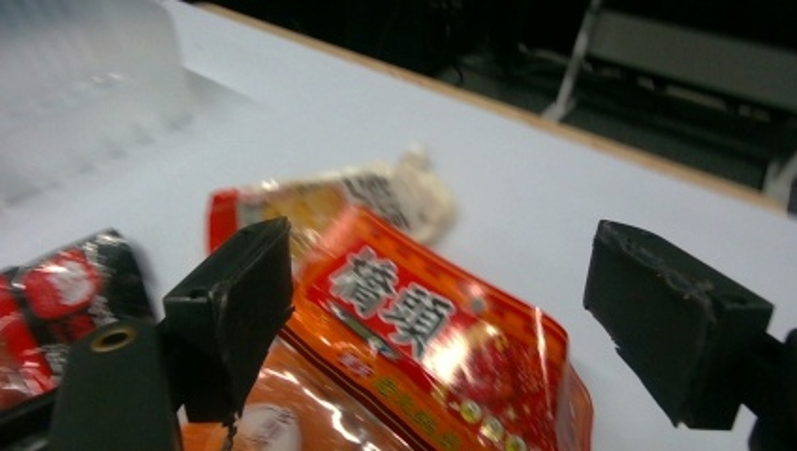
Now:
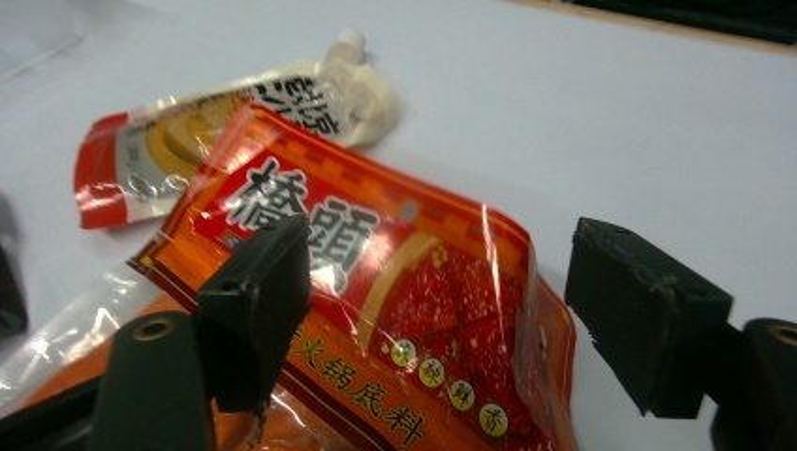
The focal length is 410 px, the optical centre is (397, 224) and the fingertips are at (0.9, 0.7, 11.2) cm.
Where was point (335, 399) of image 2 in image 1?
[426, 441]
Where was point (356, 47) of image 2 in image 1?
[422, 158]
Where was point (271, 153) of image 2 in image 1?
[367, 244]
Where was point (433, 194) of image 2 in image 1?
[495, 294]
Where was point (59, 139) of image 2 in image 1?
[180, 204]
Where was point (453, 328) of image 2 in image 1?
[511, 397]
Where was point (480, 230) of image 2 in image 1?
[534, 327]
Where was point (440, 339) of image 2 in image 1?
[500, 404]
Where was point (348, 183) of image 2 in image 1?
[429, 275]
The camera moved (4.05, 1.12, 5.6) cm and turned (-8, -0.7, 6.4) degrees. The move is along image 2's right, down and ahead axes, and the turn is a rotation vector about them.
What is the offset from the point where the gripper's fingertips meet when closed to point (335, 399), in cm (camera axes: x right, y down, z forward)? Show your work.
Same point in image 1: (426, 441)
Lens distortion: small
Corrected for the turn = (426, 441) rotated by (8, 0.7, -6.4) degrees = (449, 368)
Parallax in x = 449 - 335 = 114 px
Pixels from centre = 449 - 397 = 52 px
Depth = (focal length × move right - pixels from centre × move ahead) / parallax = (410 × 4.05 - 52 × 5.6) / 114 = (1660.5 - 291.2) / 114 = 1369.3 / 114 = 12.0 cm
Right of the camera = (x - centre x) × depth / focal length = (335 - 397) × 12.0 / 410 = -1.8 cm
Down from the camera = (y - centre y) × depth / focal length = (399 - 224) × 12.0 / 410 = 5.1 cm
Offset = (right, down, depth) - fingertips = (-1.8, 5.1, 12.0) - (0.9, 0.7, 11.2) = (-2.7, 4.4, 0.8) cm
Between the fingers? no
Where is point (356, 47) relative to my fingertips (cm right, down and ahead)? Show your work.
Same point in image 1: (422, 158)
Lens distortion: small
Corrected for the turn = (422, 158) rotated by (8, 0.7, -6.4) degrees = (417, 95)
Parallax in x = 417 - 356 = 61 px
Pixels from centre = 417 - 397 = 20 px
Depth = (focal length × move right - pixels from centre × move ahead) / parallax = (410 × 4.05 - 20 × 5.6) / 61 = (1660.5 - 112) / 61 = 1548.5 / 61 = 25.4 cm
Right of the camera = (x - centre x) × depth / focal length = (356 - 397) × 25.4 / 410 = -2.5 cm
Down from the camera = (y - centre y) × depth / focal length = (47 - 224) × 25.4 / 410 = -11.0 cm
Offset = (right, down, depth) - fingertips = (-2.5, -11.0, 25.4) - (0.9, 0.7, 11.2) = (-3.4, -11.7, 14.2) cm
Between the fingers? no
